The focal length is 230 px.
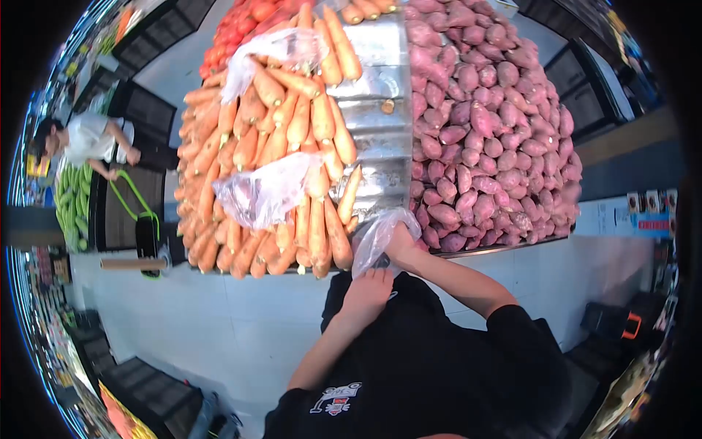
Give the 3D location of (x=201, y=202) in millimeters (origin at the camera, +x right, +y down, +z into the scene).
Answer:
(-407, -74, 515)

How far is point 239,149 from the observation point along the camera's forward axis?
44.7cm

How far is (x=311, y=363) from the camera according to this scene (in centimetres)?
39.1

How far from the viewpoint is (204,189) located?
0.520 meters

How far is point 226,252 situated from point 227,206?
21.5 centimetres

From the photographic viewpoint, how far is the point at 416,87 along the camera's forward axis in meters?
0.421

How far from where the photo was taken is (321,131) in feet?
1.454

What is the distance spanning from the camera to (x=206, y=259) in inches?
24.25

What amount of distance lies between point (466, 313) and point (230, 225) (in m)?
0.647

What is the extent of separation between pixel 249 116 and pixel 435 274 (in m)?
0.532

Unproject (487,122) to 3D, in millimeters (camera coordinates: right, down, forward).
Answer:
(287, -225, 369)

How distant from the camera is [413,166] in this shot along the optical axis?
0.514 meters

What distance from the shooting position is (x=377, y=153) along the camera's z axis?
55.0 centimetres

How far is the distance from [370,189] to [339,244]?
16.7cm

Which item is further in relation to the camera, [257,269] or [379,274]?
[257,269]

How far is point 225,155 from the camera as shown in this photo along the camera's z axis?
464 millimetres

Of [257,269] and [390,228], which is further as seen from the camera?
[257,269]

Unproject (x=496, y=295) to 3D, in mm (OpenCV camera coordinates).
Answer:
(305, 139, 384)

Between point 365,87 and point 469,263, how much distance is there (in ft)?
6.847

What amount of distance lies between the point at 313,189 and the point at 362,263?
20.0 cm
